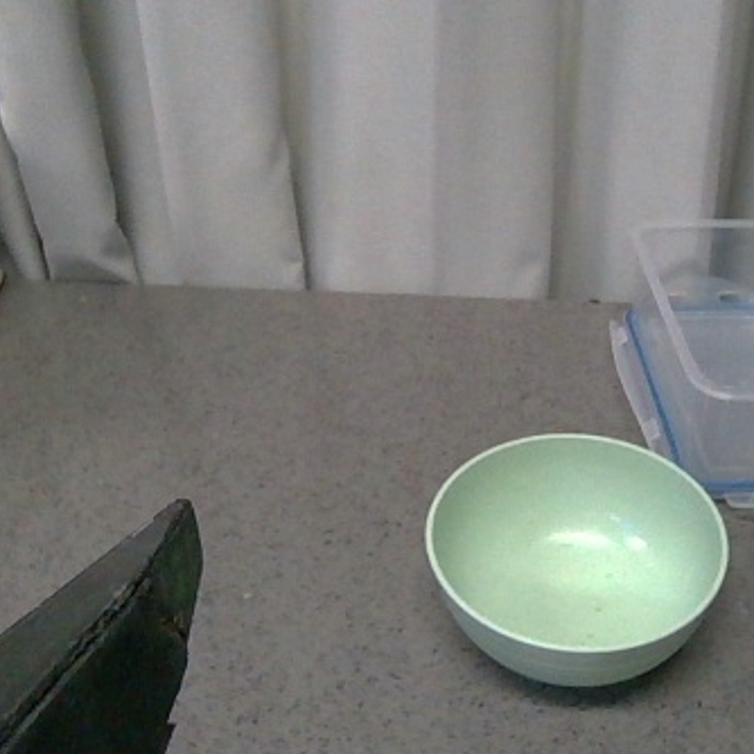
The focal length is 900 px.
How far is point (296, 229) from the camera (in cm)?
69.8
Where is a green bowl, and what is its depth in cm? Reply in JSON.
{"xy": [576, 547], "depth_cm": 45.9}
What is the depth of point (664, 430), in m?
0.536
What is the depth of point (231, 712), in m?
0.389
